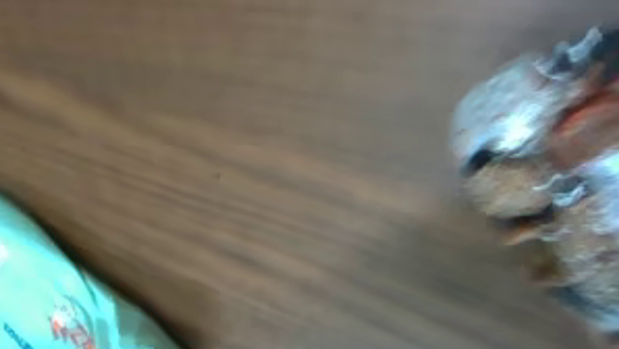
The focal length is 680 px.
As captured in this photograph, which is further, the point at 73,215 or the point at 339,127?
the point at 73,215

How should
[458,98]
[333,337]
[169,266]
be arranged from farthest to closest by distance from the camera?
[169,266] → [333,337] → [458,98]

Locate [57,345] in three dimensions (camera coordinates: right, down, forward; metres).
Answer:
(-0.093, 0.063, 0.234)

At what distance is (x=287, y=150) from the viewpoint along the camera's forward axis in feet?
0.706

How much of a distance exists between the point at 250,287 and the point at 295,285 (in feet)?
0.056

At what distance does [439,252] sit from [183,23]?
0.109 meters

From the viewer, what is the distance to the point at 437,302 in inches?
8.01

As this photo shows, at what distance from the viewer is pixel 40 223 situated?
0.257 metres

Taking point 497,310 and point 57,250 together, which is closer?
point 497,310

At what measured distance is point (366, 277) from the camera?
0.691ft

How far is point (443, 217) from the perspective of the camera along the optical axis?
20.0 cm

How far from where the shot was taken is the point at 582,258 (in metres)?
0.163

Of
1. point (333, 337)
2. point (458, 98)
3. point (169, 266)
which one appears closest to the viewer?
point (458, 98)

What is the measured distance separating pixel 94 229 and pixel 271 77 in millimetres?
92

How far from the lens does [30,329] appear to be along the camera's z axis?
241 millimetres

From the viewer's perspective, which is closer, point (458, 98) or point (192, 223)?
point (458, 98)

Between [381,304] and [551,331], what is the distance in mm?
48

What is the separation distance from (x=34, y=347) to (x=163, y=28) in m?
0.127

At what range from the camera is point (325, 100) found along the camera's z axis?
0.209 m

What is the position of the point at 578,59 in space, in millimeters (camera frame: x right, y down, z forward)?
(58, -24, 160)

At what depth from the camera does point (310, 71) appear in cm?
21.0

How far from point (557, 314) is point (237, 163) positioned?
10.5cm

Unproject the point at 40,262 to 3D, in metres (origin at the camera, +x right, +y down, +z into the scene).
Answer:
(-0.099, 0.032, 0.235)
